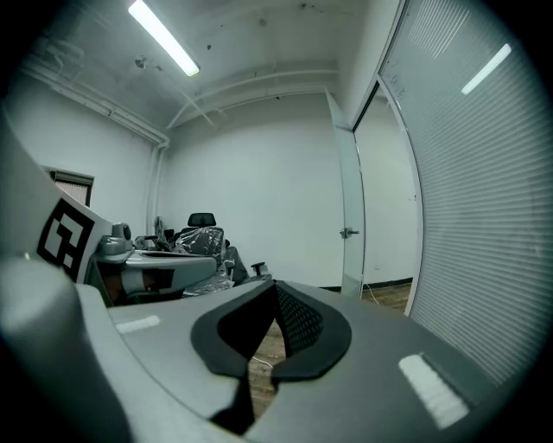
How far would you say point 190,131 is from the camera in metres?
2.274

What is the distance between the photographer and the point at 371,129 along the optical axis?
5.434 ft

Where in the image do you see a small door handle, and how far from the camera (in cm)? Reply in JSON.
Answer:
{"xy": [347, 233], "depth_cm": 81.9}

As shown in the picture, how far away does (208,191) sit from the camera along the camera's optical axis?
6.924 feet

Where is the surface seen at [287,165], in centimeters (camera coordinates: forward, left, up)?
(190.3, -16.0, 80.7)

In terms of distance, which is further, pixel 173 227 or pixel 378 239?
pixel 173 227

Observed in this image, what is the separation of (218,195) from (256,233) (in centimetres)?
92.4

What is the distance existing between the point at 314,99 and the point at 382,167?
5.545 ft

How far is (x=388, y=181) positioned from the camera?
161.3 cm

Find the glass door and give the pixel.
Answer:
(350, 203)

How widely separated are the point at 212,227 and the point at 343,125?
184.8cm

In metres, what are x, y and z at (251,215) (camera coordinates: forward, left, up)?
(1.966, 0.380, 0.056)

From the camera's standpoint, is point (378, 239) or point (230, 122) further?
point (230, 122)

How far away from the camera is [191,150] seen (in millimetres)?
2231

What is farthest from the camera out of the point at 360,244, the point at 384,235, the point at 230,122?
the point at 230,122

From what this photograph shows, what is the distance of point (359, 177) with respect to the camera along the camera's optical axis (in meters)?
1.320

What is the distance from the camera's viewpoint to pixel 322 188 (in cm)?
180.9

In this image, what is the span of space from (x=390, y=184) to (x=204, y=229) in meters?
2.714

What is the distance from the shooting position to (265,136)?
6.490 ft
